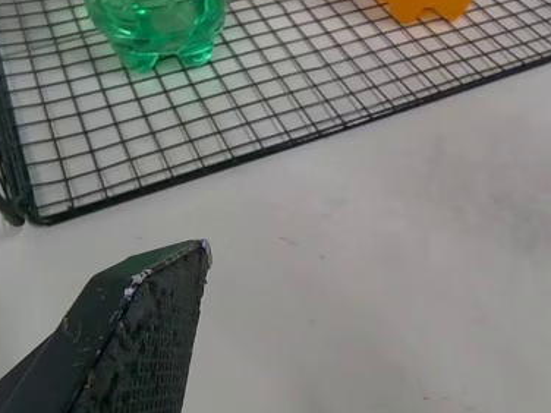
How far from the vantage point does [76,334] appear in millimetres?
70

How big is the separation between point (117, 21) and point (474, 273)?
18.4 cm

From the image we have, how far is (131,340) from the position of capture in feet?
0.24

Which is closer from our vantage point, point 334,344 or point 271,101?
point 334,344

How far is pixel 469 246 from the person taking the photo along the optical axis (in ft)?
0.68

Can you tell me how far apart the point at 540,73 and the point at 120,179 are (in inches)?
7.75

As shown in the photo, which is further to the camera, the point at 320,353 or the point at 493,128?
the point at 493,128

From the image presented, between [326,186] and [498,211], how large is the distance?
0.07 metres

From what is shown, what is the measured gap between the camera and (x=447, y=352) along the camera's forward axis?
0.18 metres

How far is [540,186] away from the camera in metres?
0.22

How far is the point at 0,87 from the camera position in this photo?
0.27 meters

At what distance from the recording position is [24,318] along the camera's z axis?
0.661 ft

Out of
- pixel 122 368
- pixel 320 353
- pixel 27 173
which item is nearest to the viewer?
pixel 122 368

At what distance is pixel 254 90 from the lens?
0.880ft

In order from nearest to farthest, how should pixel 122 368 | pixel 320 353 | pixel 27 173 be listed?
pixel 122 368, pixel 320 353, pixel 27 173

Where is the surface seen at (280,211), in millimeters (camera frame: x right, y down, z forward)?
(2, 2, 222)

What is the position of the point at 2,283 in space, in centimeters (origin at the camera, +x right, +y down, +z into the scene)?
(-9.3, 2.7, 21.1)

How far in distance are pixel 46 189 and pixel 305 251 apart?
0.347 ft

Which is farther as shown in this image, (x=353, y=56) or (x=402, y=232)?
(x=353, y=56)

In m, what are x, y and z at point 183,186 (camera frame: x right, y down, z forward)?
(-0.035, -0.008, 0.234)

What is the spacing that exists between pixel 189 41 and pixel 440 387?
187 mm

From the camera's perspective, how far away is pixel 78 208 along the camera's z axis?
228mm

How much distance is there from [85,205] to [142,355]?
0.16 meters
